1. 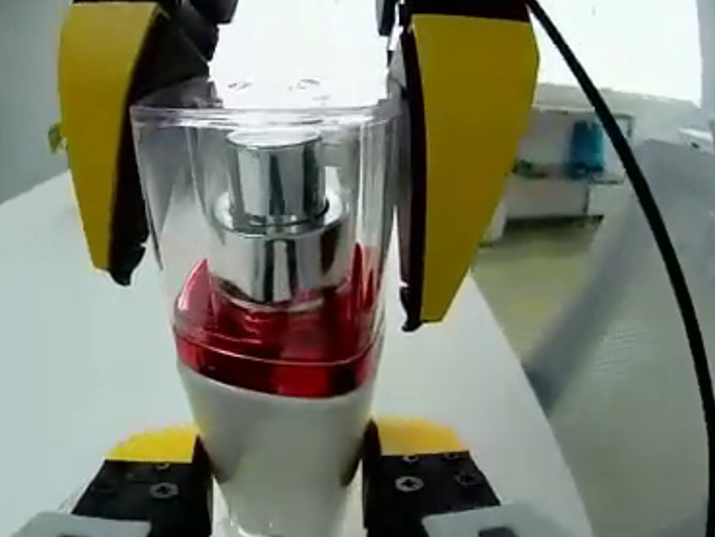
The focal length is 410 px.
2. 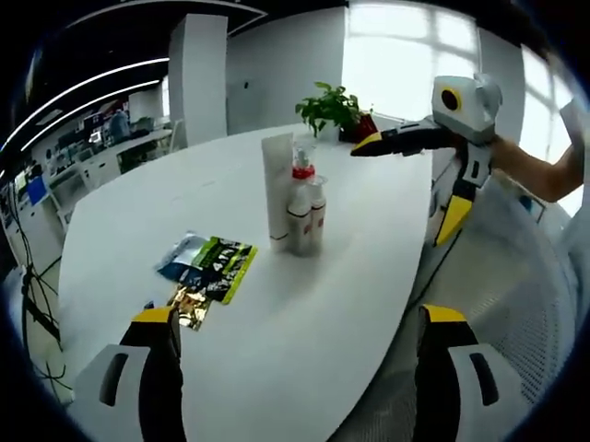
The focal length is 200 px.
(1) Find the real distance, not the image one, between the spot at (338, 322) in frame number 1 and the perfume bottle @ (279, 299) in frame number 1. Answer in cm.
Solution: 1.1
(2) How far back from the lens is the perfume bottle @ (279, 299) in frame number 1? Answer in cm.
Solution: 6.2
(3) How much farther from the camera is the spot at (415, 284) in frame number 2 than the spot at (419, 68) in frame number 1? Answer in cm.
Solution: 22.5
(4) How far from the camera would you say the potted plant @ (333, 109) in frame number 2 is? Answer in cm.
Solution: 90.0
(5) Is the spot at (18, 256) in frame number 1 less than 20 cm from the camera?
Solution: No.
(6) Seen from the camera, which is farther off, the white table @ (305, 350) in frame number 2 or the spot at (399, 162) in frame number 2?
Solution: spot at (399, 162) in frame number 2
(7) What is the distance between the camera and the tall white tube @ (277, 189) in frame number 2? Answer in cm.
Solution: 25.8
